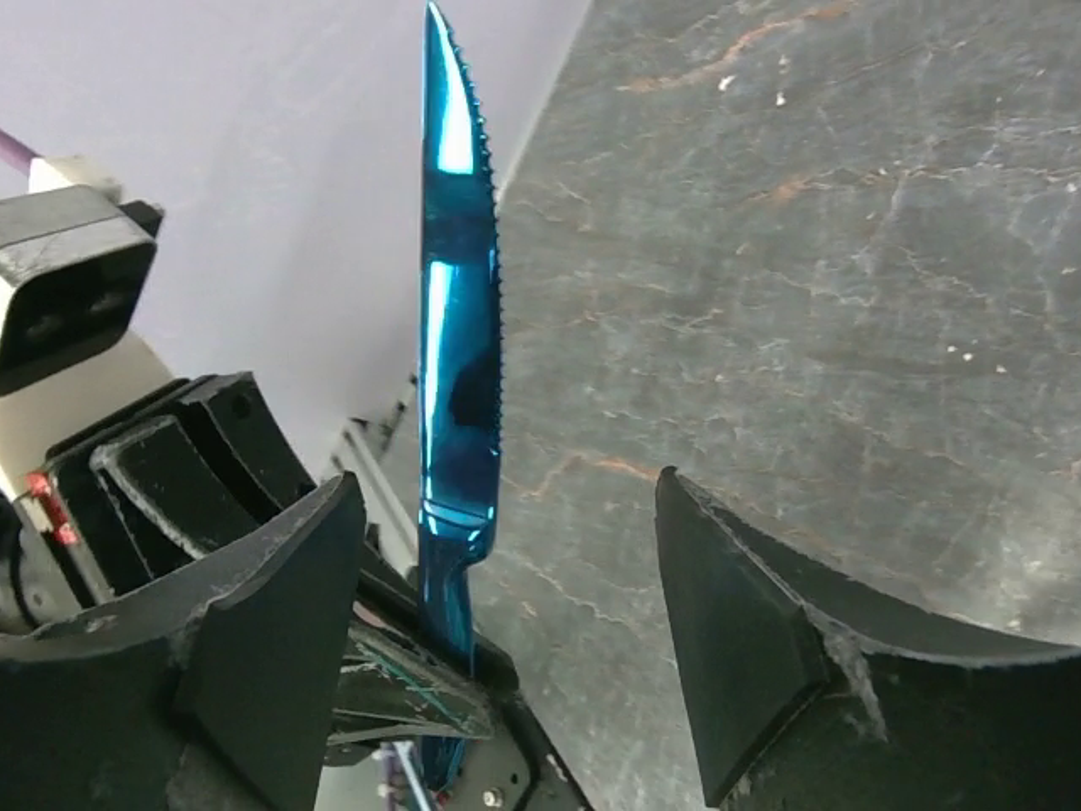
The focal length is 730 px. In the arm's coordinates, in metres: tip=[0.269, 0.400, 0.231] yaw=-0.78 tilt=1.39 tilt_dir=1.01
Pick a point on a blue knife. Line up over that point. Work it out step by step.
Blue knife: pixel (458, 381)
Going straight down, the gripper lands at: (949, 595)
Offset right in the image ~ -0.003 m
Offset up in the image ~ 0.021 m
Image right, in the arm's axes = (cos(yaw), sin(yaw)) = (cos(-0.78), sin(-0.78)) = (0.711, -0.703)
Image up, in the arm's axes = (-sin(yaw), cos(yaw)) = (0.703, 0.711)
Move = offset right * image right + offset up * image up = -0.003 * (0.711, -0.703) + 0.021 * (0.703, 0.711) = (0.013, 0.017) m
New position = tip + move = (0.269, 0.400) + (0.013, 0.017) = (0.282, 0.417) m
Length of the move = sqrt(0.013**2 + 0.017**2) = 0.021 m
Lined up before moving (within 0.02 m)? 0.021 >= 0.02, so no
